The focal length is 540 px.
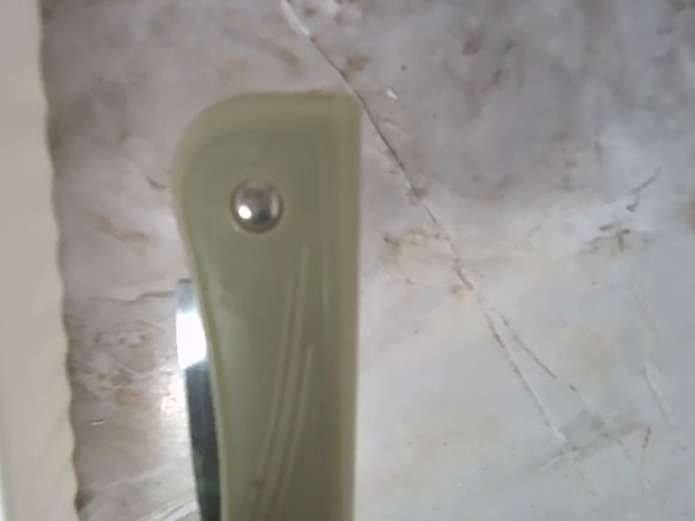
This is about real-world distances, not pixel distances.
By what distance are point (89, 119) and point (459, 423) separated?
5.48 inches

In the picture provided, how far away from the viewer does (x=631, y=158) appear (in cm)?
15.9

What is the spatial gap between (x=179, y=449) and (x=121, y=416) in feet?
0.069

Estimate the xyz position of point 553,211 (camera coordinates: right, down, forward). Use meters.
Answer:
(0.056, -0.012, 0.161)

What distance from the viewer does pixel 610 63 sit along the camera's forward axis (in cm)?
15.2

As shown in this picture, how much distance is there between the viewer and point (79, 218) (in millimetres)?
145

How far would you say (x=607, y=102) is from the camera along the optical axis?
0.506 feet

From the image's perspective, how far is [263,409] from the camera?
2.72 inches

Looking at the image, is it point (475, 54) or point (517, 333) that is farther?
point (517, 333)

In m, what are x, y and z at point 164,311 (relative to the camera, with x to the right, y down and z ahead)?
(-0.055, 0.014, 0.155)

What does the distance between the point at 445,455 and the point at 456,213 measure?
0.246 ft

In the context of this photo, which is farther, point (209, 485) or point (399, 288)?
point (399, 288)

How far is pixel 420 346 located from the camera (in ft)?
0.553

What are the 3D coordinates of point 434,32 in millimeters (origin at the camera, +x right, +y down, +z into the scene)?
(21, -54, 145)

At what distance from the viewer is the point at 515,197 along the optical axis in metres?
0.159

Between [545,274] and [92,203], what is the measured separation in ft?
0.431

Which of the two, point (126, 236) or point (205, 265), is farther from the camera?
point (126, 236)

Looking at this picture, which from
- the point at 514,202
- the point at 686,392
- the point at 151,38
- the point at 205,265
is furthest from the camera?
the point at 686,392

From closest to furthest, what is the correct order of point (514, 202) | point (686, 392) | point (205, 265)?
point (205, 265) < point (514, 202) < point (686, 392)

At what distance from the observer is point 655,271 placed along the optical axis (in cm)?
16.9

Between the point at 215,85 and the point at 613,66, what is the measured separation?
0.340 feet

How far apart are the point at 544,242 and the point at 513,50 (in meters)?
0.050

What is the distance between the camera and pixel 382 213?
0.156 m
